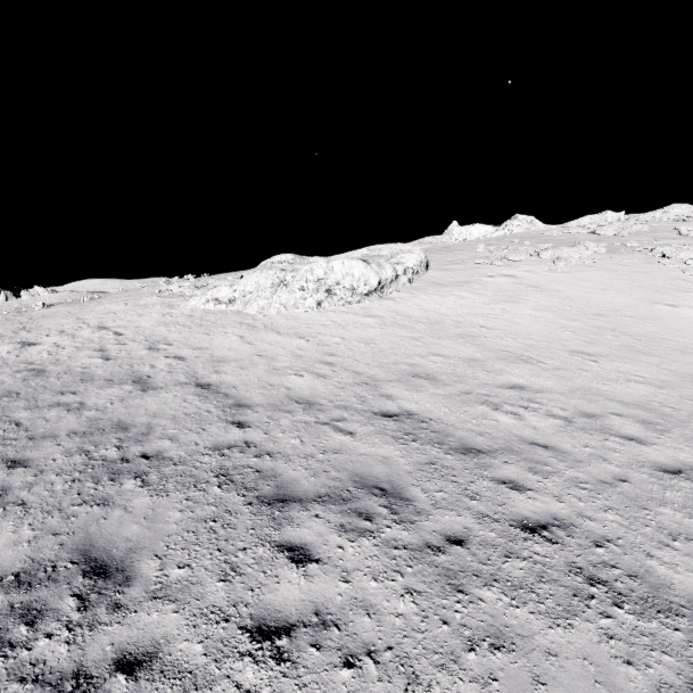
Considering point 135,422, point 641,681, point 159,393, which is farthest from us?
point 159,393

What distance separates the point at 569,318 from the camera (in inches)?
671

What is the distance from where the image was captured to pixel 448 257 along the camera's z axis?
27.9 meters

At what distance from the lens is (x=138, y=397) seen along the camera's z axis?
396 inches

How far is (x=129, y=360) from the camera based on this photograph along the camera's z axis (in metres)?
13.5

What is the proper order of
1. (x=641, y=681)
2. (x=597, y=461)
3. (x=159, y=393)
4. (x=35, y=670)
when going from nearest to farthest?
(x=35, y=670), (x=641, y=681), (x=597, y=461), (x=159, y=393)

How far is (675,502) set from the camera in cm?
653

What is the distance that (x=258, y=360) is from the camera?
13.3 metres

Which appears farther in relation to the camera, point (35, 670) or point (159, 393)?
point (159, 393)

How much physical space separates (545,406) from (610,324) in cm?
908

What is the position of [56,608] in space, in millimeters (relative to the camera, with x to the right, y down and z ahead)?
(-3224, 2906, 3991)

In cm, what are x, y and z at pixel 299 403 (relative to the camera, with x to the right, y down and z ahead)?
(-127, 154, 985)

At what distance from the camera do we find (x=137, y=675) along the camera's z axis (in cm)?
342

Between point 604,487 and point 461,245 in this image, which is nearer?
point 604,487

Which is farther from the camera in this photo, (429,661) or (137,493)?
(137,493)

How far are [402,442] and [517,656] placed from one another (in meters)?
4.38

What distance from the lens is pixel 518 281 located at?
21943 mm

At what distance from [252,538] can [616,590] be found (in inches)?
190

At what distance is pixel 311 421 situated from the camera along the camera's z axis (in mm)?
8790

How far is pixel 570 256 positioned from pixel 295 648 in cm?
2769

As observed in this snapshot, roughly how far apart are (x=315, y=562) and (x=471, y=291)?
61.9 feet

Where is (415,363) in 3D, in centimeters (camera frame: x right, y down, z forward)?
(244, 60, 1286)

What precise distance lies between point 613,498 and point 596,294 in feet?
54.5
